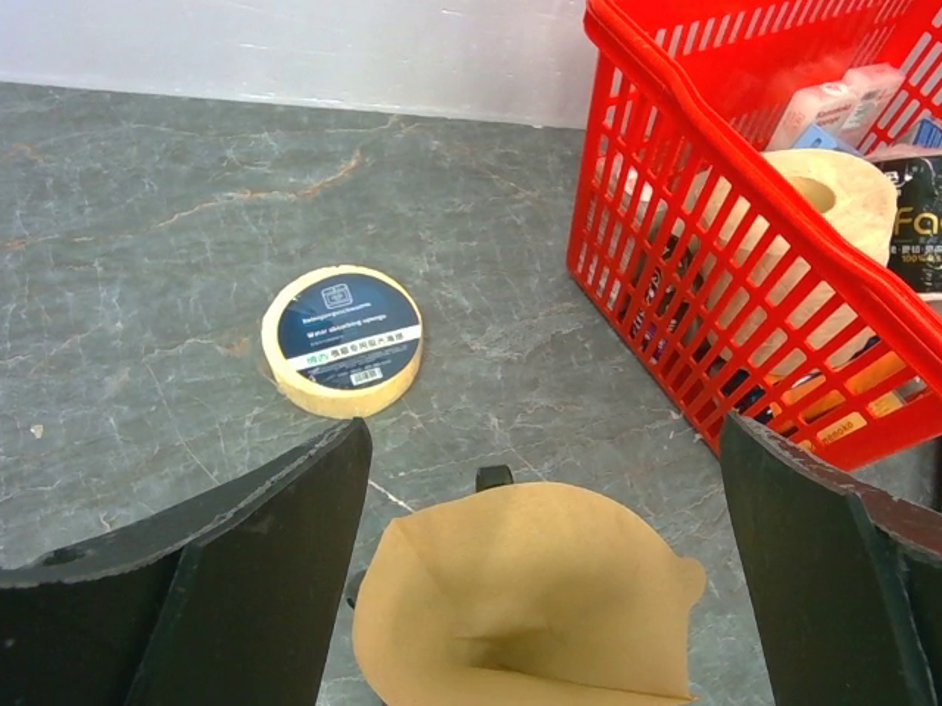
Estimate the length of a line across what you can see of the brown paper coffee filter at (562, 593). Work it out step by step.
True size ≈ 11.9 cm
Edges: (358, 593), (702, 593)
Size in pixels = 702 - 358 = 344 px
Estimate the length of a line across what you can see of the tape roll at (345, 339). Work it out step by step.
True size ≈ 10.5 cm
Edges: (261, 341), (421, 341)
Size in pixels = 421 - 261 = 160 px
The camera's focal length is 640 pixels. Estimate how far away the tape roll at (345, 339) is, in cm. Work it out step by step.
Distance from the camera = focal length · true size / size in pixels = 640 · 10.5 / 160 = 42.0 cm
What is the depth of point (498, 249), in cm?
55.5
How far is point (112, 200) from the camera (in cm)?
49.8
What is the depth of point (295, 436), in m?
0.431
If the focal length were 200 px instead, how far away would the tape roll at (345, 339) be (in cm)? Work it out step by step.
Distance from the camera = focal length · true size / size in pixels = 200 · 10.5 / 160 = 13.1 cm
